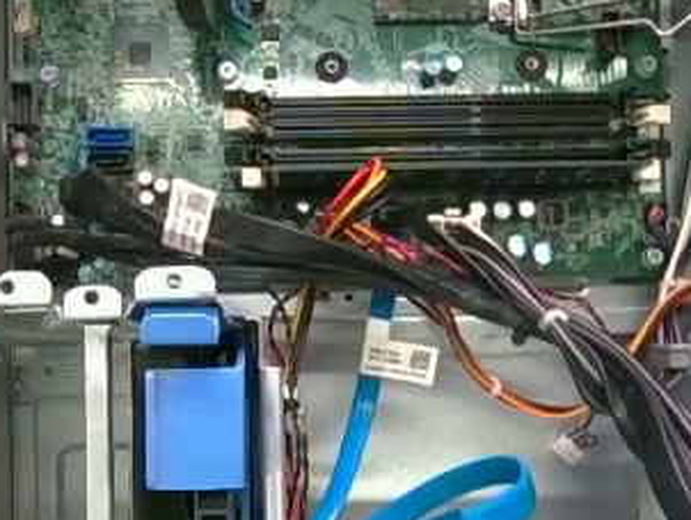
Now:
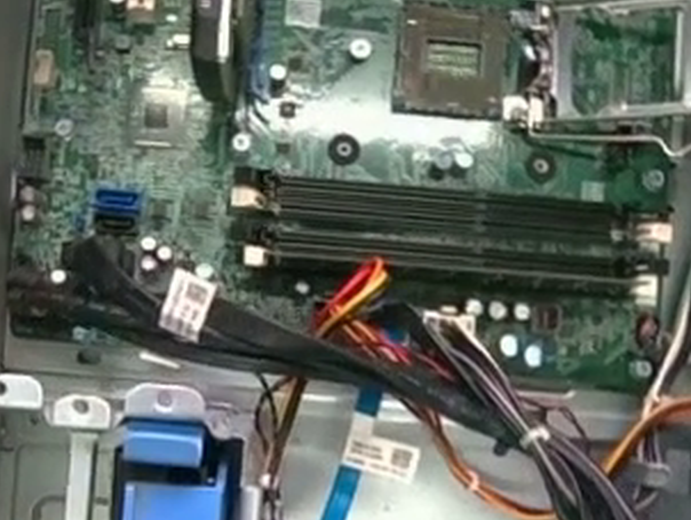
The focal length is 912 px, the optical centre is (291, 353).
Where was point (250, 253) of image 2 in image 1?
[247, 174]
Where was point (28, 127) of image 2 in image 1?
[14, 76]
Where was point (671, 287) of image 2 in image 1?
[675, 171]
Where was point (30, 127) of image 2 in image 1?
[16, 75]
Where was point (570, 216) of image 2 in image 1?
[567, 109]
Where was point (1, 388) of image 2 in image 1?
[8, 286]
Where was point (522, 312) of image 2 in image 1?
[527, 209]
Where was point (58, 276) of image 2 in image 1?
[58, 219]
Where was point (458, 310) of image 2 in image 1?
[462, 211]
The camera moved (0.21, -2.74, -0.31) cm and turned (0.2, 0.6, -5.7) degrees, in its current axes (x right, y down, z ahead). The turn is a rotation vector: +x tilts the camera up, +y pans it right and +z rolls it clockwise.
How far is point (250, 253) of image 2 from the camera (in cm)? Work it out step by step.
Match in image 1: (247, 174)
Lens distortion: small
Without the rotation = (247, 174) rotated by (-0.2, -0.6, 5.7) degrees = (255, 173)
Shift in y = 173 - 253 = -80 px
Pixels from centre = 173 - 353 = -180 px
Depth = (focal length * move down - pixels from centre * move ahead) / shift = (912 * (-2.74) - (-180) * (-0.31)) / (-80) = (-2498.88 - 55.8) / (-80) = -2554.68 / (-80) = 31.9 cm
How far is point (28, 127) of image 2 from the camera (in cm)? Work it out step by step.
Match in image 1: (14, 76)
Lens distortion: small
Without the rotation = (14, 76) rotated by (-0.2, -0.6, 5.7) degrees = (33, 52)
Shift in y = 52 - 127 = -75 px
Pixels from centre = 52 - 353 = -301 px
Depth = (focal length * move down - pixels from centre * move ahead) / shift = (912 * (-2.74) - (-301) * (-0.31)) / (-75) = (-2498.88 - 93.31) / (-75) = -2592.19 / (-75) = 34.6 cm
